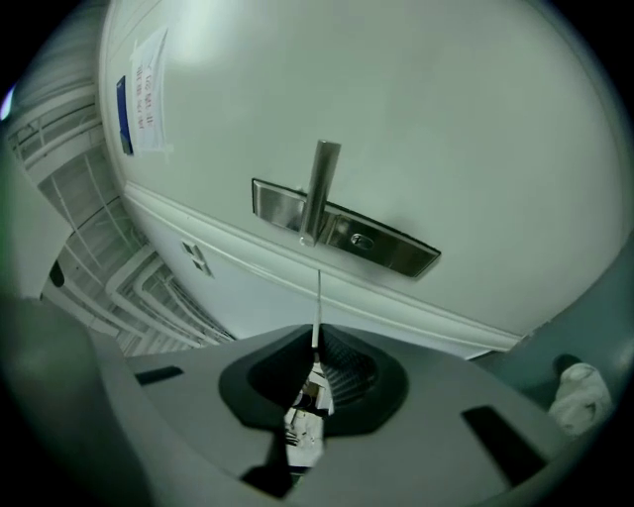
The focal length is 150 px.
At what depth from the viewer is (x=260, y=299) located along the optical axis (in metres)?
0.536

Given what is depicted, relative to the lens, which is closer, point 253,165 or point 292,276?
point 253,165

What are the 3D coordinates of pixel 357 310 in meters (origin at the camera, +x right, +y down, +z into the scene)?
(0.092, 0.139, 0.337)

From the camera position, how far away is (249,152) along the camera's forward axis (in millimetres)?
183

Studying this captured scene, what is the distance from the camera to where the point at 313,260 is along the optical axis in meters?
0.296

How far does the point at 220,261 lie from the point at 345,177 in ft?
1.525

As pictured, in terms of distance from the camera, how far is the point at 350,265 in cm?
27.5

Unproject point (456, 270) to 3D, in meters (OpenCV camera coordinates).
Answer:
(0.242, 0.033, 0.207)

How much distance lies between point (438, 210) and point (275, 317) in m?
0.676

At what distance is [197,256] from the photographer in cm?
47.8

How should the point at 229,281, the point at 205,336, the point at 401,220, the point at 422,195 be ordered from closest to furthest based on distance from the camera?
the point at 422,195 < the point at 401,220 < the point at 229,281 < the point at 205,336

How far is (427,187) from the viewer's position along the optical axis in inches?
5.87

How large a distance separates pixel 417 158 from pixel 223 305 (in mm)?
1153

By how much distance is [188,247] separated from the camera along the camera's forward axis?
450 millimetres

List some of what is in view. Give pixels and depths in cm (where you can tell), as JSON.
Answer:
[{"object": "lock", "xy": [390, 250], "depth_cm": 21.3}, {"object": "handle", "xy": [320, 187], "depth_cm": 13.2}, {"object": "key", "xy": [318, 302]}, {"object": "small round keyhole", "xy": [363, 240], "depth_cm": 21.6}]

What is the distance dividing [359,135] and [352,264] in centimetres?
20.4

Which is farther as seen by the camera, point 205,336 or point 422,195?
point 205,336

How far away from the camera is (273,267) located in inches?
13.11
